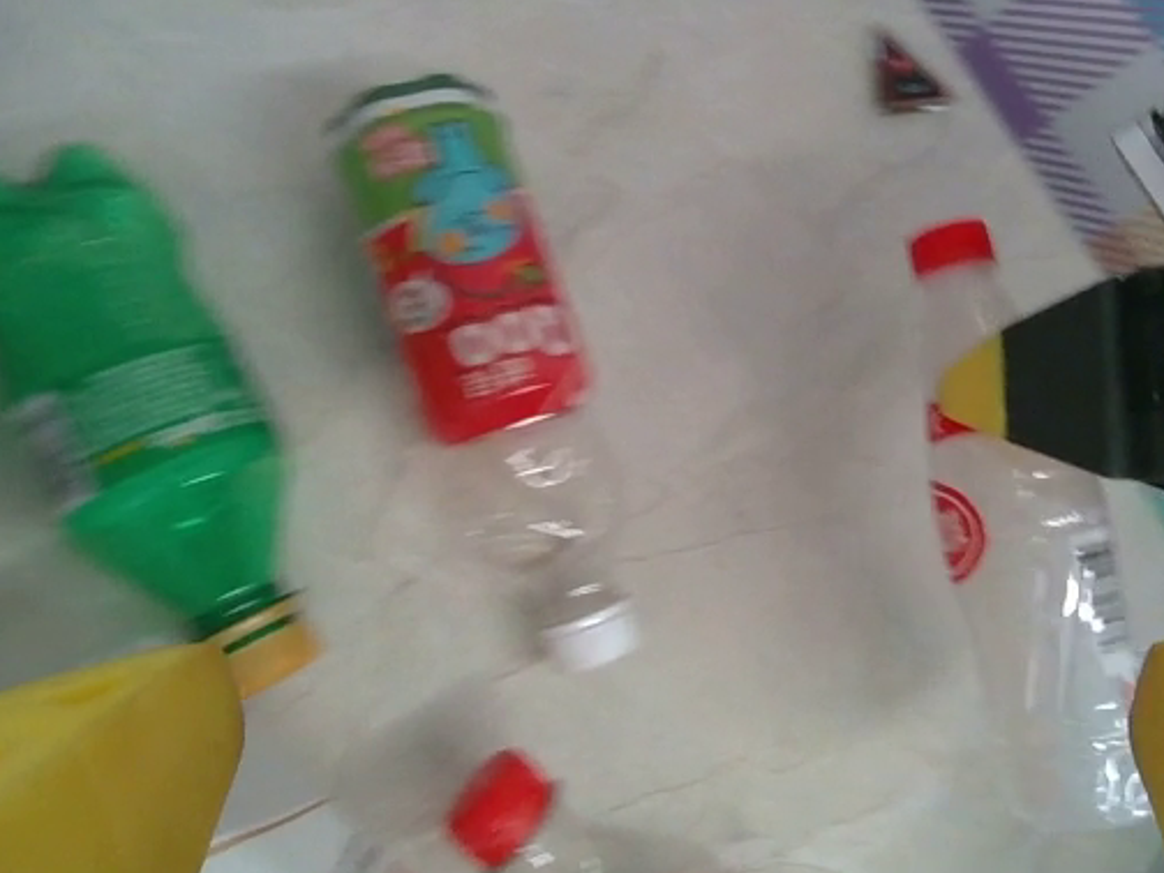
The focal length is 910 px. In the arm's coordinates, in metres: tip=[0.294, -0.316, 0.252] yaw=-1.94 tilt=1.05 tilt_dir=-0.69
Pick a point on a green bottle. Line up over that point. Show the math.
Green bottle: at (132, 405)
Going straight down, the gripper lands at: (335, 798)
Offset right in the picture ≈ -0.071 m
Offset up in the picture ≈ 0.088 m
Picture right, in the arm's axes = (cos(yaw), sin(yaw)) = (cos(-1.94), sin(-1.94)) = (-0.361, -0.933)
Picture up, in the arm's axes = (-sin(yaw), cos(yaw)) = (0.933, -0.361)
Move = offset right × picture right + offset up × picture up = -0.071 × (-0.361, -0.933) + 0.088 × (0.933, -0.361) = (0.108, 0.034) m
Goal = tip + move = (0.294, -0.316) + (0.108, 0.034) = (0.402, -0.282) m
Distance to move = √(0.108² + 0.034²) = 0.113 m
Lined up to begin with (within 0.02 m)? 0.113 ≥ 0.02, so no
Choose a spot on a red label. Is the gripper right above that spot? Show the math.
Red label: at (959, 523)
Going straight down, the gripper lands at: (335, 798)
Offset right in the picture ≈ 0.180 m
Offset up in the picture ≈ 0.085 m
Picture right, in the arm's axes = (cos(yaw), sin(yaw)) = (cos(-1.94), sin(-1.94)) = (-0.361, -0.933)
Picture up, in the arm's axes = (-sin(yaw), cos(yaw)) = (0.933, -0.361)
Move = offset right × picture right + offset up × picture up = 0.180 × (-0.361, -0.933) + 0.085 × (0.933, -0.361) = (0.014, -0.199) m
Goal = tip + move = (0.294, -0.316) + (0.014, -0.199) = (0.308, -0.515) m
Distance to move = √(0.014² + (-0.199)²) = 0.199 m
Lined up (within 0.02 m)? 0.199 ≥ 0.02, so no
